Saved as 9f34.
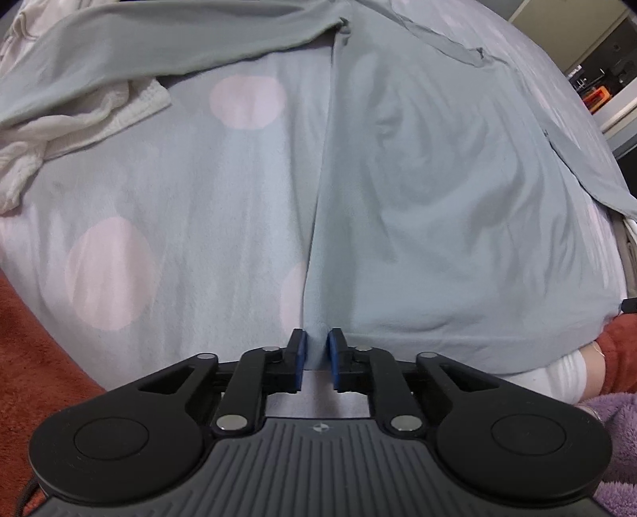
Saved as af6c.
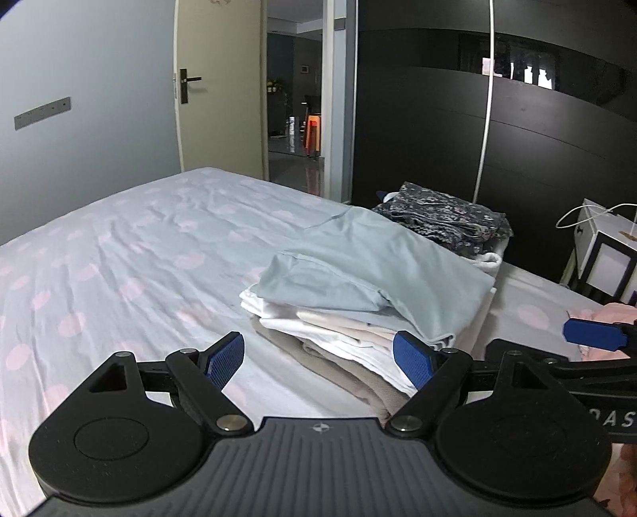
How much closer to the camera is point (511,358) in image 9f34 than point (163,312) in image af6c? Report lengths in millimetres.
241
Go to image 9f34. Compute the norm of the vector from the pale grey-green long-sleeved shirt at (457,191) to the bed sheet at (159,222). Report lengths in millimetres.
248
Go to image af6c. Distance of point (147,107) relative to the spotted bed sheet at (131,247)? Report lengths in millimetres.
1446
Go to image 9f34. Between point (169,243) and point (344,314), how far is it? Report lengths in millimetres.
121
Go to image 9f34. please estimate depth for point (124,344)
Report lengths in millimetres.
147
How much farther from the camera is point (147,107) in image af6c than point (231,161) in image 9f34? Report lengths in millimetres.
1264
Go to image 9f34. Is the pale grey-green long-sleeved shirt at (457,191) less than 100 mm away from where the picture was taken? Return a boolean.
false
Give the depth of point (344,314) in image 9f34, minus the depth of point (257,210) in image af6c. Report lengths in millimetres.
-617
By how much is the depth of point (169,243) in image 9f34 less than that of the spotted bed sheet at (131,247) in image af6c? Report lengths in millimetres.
446
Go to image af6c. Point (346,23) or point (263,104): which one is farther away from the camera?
point (263,104)
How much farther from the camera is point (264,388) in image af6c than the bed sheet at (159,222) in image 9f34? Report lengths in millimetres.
152
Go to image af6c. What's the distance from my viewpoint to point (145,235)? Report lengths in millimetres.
678
